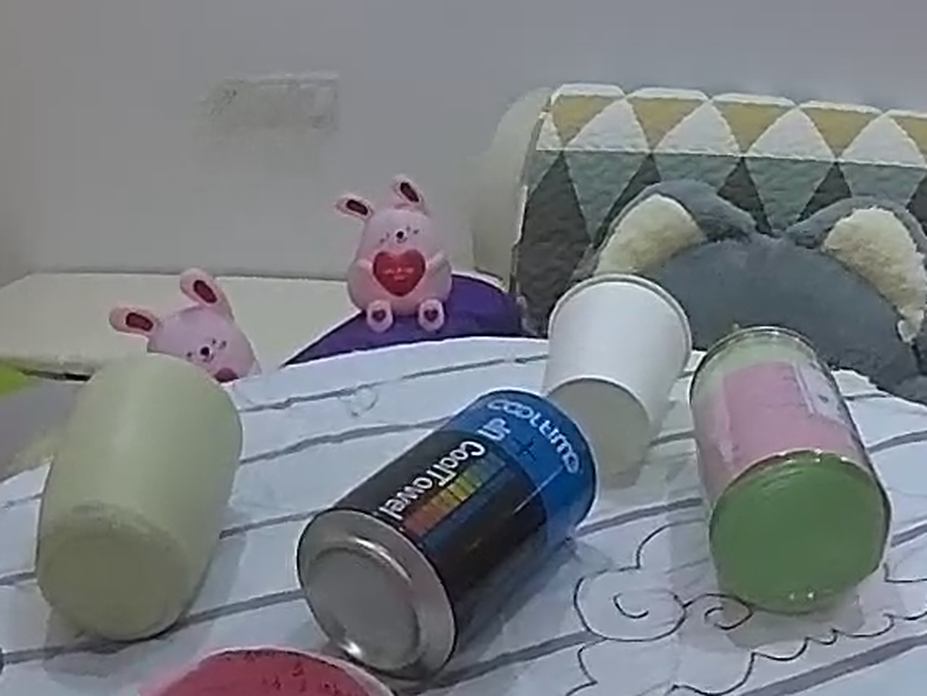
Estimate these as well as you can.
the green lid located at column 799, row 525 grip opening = 6.4 cm
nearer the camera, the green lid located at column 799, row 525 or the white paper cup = the green lid
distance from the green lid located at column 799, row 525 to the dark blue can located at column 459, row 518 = 11.7 cm
